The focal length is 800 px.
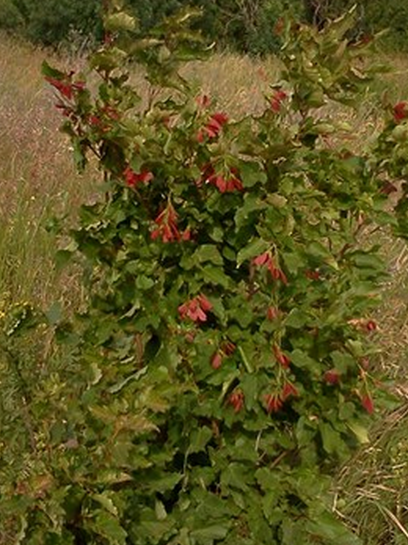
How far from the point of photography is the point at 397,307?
2.50 m

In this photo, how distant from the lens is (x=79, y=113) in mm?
1462

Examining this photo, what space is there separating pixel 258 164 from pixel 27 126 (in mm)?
3199

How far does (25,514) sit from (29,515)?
43 mm

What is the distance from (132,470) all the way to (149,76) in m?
0.74

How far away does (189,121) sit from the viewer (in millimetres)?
1466

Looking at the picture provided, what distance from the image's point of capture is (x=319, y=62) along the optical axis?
1445 millimetres

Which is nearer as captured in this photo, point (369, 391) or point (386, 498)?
point (369, 391)

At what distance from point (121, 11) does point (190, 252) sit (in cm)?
46

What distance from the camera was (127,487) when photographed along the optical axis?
1573 millimetres

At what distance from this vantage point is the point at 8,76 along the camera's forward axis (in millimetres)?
7107

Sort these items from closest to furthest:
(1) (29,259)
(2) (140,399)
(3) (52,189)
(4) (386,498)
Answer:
(2) (140,399), (4) (386,498), (1) (29,259), (3) (52,189)

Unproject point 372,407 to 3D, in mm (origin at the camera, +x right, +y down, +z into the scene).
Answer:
(321, 256, 1528)

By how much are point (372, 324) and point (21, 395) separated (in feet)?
2.26

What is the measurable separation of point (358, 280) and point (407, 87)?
23.3 feet

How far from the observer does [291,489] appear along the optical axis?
155 centimetres

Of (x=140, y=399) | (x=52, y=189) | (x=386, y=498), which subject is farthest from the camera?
(x=52, y=189)

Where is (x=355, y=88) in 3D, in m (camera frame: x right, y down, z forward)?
(0.28, -0.34, 1.47)

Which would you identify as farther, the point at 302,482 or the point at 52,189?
the point at 52,189

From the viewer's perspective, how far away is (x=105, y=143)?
1482 millimetres

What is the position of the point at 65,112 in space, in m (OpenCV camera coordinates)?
(-0.25, -0.29, 1.46)

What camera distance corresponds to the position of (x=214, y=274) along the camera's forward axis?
1.48 m

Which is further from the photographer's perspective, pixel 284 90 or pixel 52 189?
pixel 52 189
